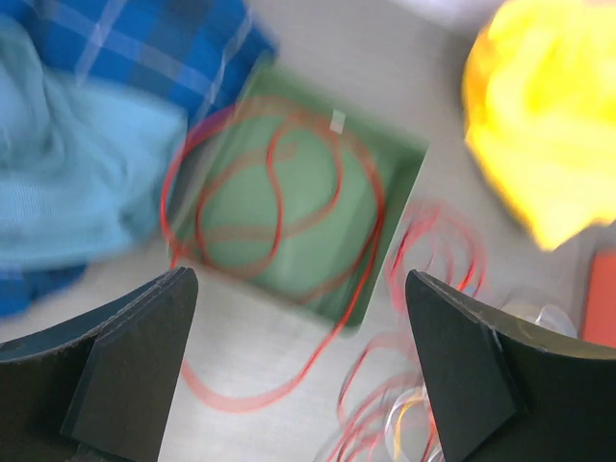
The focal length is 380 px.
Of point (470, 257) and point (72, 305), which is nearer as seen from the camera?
point (72, 305)

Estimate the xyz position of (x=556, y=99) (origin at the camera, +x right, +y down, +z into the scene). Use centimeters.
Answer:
(25.1, -13.5, 37.9)

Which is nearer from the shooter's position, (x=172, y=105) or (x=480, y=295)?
(x=172, y=105)

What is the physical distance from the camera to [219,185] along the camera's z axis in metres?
0.382

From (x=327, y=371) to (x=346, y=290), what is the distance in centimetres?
8.4

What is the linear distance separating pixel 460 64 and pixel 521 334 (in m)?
0.484

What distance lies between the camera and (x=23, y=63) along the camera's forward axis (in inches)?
11.31

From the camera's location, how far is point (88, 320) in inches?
3.54

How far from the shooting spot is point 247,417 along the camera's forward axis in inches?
14.06

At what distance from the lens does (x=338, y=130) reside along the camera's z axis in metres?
0.393

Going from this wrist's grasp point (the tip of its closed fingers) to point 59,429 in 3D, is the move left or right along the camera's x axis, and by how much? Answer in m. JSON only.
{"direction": "left", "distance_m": 0.041}

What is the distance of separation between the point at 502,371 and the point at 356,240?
0.332m

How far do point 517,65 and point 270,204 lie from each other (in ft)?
0.935

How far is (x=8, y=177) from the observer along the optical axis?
0.840 ft

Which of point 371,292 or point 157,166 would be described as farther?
point 371,292

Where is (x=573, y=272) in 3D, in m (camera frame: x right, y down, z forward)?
(0.334, 0.050, 0.472)

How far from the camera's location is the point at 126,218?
31.0cm

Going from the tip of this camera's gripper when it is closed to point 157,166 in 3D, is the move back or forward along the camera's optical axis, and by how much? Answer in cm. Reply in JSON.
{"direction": "forward", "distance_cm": 16.4}

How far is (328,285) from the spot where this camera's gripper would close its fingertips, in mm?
248

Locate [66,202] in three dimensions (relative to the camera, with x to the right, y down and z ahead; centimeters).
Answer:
(-18.0, -2.3, 27.8)

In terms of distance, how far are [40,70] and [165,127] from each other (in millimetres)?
102

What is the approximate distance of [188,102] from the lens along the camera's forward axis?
1.105ft

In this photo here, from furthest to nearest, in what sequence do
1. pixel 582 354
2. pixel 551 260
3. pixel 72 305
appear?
pixel 551 260, pixel 72 305, pixel 582 354

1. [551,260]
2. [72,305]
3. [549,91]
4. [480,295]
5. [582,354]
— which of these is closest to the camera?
[582,354]

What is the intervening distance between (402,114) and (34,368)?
0.447 metres

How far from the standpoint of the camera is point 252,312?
0.372 meters

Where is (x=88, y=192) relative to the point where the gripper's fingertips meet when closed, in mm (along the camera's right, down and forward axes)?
(-167, -50, 140)
